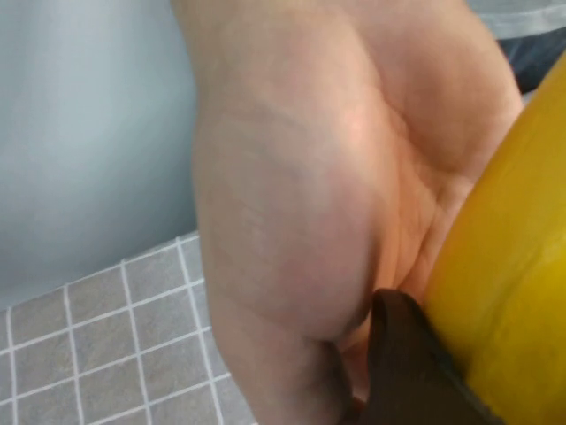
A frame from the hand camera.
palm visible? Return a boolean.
true
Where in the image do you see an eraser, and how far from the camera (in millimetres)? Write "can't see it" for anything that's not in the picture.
can't see it
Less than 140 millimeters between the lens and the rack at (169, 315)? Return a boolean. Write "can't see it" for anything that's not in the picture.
can't see it
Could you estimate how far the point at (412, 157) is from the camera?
about 131 millimeters
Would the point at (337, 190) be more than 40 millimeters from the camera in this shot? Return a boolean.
true
